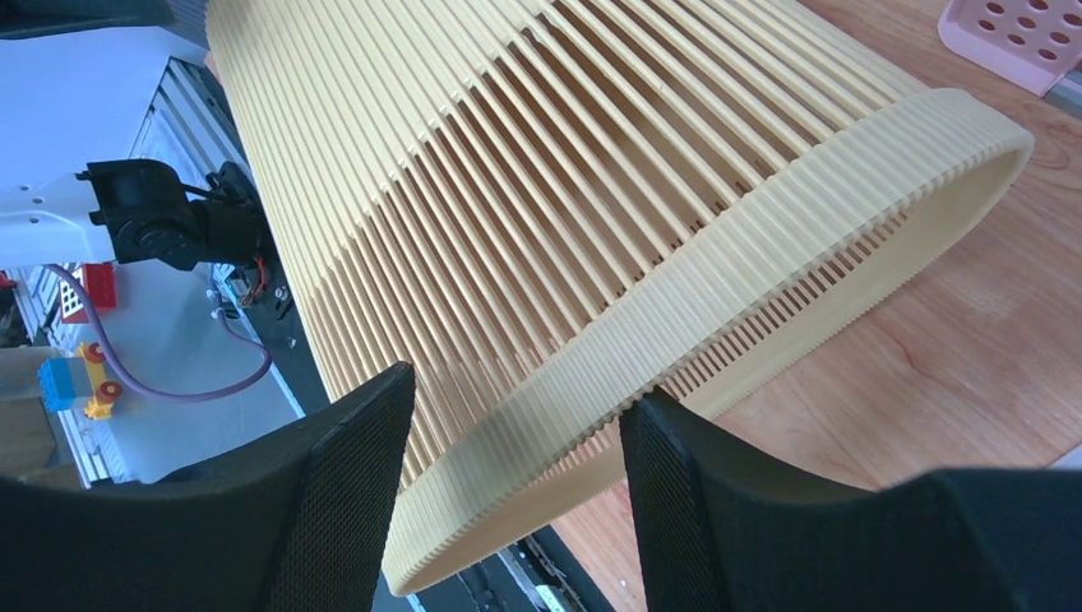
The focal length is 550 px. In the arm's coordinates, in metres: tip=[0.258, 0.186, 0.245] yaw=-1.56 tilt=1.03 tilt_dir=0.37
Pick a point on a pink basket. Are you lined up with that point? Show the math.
Pink basket: pixel (1016, 37)
Going straight down, the gripper lands at: (514, 374)
Gap right in the picture ≈ 0.151 m
Gap up in the picture ≈ 0.151 m
Picture right, in the arm's axes = (cos(yaw), sin(yaw)) = (cos(-1.56), sin(-1.56)) = (0.011, -1.000)
Picture up, in the arm's axes = (-sin(yaw), cos(yaw)) = (1.000, 0.011)
Move = gap right · picture right + gap up · picture up = 0.151 · (0.011, -1.000) + 0.151 · (1.000, 0.011) = (0.153, -0.149) m
New position = tip + move = (0.258, 0.186) + (0.153, -0.149) = (0.411, 0.037) m
Distance to move = √(0.153² + (-0.149)²) = 0.214 m
Lined up (within 0.02 m)? 0.214 ≥ 0.02, so no
